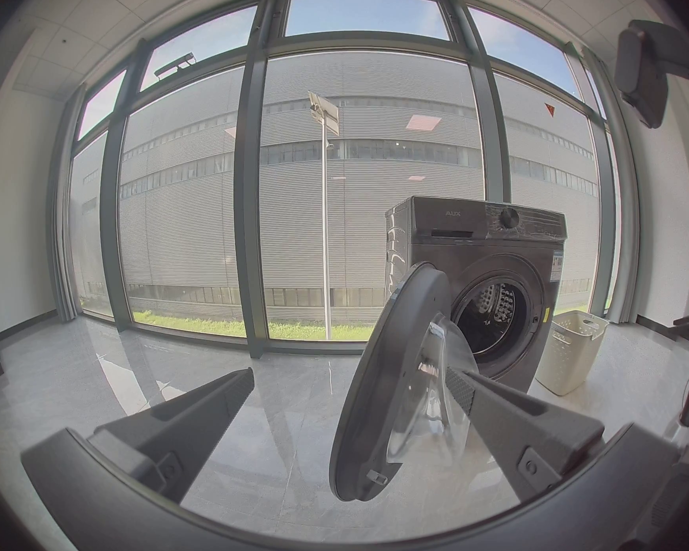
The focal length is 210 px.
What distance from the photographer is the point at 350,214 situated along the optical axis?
1109mm

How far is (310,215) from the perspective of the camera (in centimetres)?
112.1

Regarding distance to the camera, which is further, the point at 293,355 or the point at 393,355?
the point at 293,355

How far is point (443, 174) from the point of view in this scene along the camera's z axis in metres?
1.032

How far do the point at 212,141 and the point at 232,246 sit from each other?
0.697 metres

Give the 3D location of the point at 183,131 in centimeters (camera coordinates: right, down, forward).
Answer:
(-111.3, -98.6, 99.0)

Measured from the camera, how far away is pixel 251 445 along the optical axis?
58.8cm

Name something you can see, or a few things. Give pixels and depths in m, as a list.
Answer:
- washing machine (480, 281): 0.517 m

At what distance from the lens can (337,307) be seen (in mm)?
1227

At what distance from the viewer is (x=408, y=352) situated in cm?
21.4

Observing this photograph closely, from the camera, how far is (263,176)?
108.0 centimetres

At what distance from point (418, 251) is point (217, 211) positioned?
118.8cm

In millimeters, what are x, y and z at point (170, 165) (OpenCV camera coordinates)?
(-1210, -756, 1042)

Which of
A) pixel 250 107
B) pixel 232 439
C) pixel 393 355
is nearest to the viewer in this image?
pixel 393 355

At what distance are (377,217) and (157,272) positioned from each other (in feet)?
5.321

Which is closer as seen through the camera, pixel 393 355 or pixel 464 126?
pixel 393 355

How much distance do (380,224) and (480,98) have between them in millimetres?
1063

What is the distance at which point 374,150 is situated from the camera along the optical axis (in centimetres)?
102.3
